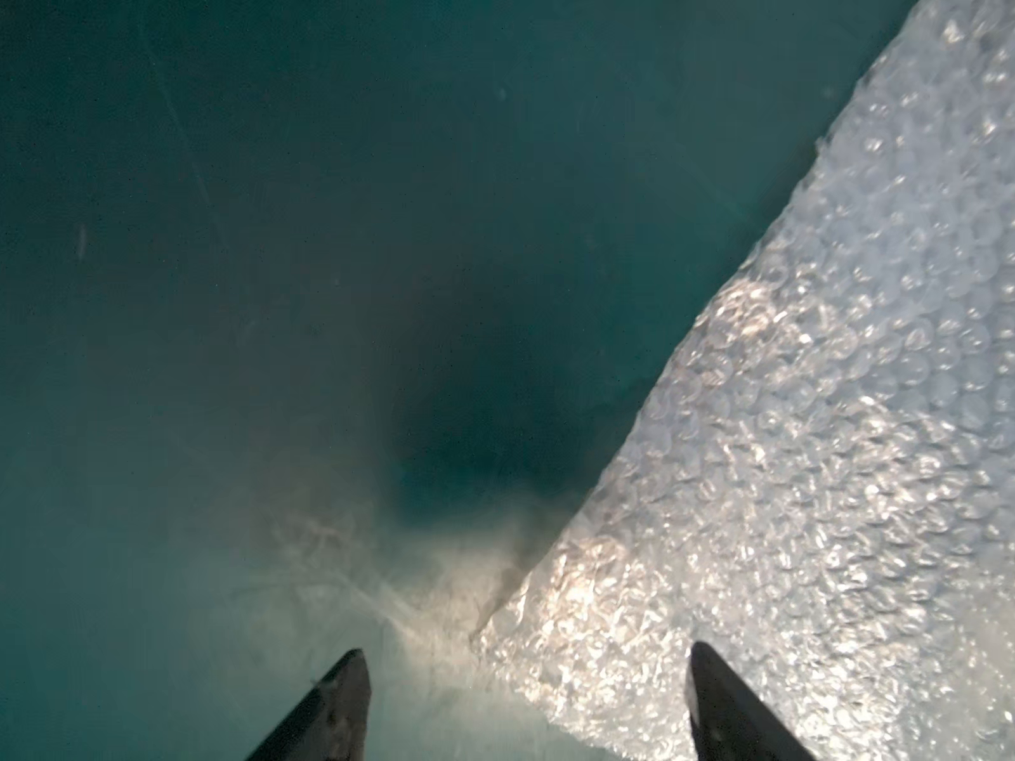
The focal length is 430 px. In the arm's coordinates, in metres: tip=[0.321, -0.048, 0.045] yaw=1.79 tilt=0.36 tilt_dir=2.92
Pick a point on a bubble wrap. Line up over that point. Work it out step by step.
Bubble wrap: at (848, 498)
Spot straight below the gripper: (511, 550)
Error right in the picture ≈ 0.101 m
Error up in the picture ≈ 0.014 m
Picture right, in the arm's axes = (cos(yaw), sin(yaw)) = (cos(1.79), sin(1.79)) = (-0.217, 0.976)
Picture up, in the arm's axes = (-sin(yaw), cos(yaw)) = (-0.976, -0.217)
Move = error right · picture right + error up · picture up = 0.101 · (-0.217, 0.976) + 0.014 · (-0.976, -0.217) = (-0.036, 0.096) m
Target = tip + move = (0.321, -0.048) + (-0.036, 0.096) = (0.285, 0.048) m
Length of the move = √((-0.036)² + 0.096²) = 0.103 m
Already lined up (within 0.02 m)? 0.103 ≥ 0.02, so no
